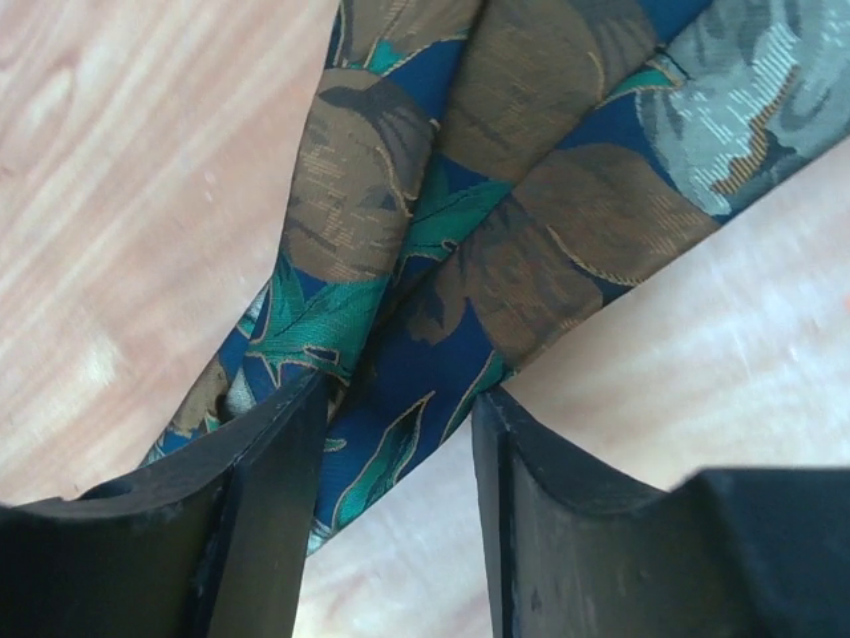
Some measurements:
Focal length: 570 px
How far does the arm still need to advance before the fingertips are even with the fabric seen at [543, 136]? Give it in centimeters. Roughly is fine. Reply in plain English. I'd say 3cm.
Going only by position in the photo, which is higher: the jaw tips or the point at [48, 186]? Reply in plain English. The point at [48, 186] is higher in the photo.
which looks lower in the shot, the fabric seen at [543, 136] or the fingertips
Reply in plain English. The fingertips are lower in the shot.
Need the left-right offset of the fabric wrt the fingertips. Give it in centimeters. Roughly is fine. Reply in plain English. Should be 3cm right.
